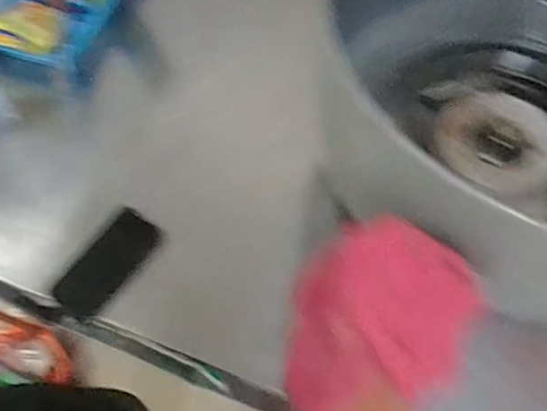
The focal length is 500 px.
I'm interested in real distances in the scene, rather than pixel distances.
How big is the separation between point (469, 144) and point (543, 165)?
8.5 cm

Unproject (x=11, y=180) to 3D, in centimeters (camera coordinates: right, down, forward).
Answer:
(-42.1, -4.0, 76.4)

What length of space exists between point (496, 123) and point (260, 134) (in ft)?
1.15

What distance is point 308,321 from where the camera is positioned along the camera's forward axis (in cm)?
37.5

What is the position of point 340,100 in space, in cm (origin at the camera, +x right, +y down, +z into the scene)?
(10.2, -16.4, 77.4)

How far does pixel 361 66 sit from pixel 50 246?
0.54m

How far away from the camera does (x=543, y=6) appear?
65.7 cm

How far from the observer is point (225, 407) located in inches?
52.87

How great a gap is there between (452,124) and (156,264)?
1.666ft

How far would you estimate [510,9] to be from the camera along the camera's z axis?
670mm

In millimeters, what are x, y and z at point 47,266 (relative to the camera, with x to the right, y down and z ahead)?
(-326, 87, 700)

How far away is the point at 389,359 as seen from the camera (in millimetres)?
376

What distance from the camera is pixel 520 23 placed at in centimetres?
67.6

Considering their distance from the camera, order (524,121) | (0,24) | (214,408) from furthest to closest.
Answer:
(214,408)
(0,24)
(524,121)

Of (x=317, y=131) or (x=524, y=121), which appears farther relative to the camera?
(x=317, y=131)

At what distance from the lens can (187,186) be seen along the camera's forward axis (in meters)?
0.81

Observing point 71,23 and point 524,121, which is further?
point 71,23

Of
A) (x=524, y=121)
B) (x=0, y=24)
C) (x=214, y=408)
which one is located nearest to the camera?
(x=524, y=121)

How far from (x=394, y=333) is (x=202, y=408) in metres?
1.10

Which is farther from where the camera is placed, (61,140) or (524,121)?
(61,140)

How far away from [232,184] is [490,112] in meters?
0.39

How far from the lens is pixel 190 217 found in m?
0.83

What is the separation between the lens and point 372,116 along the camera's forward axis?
0.77 metres
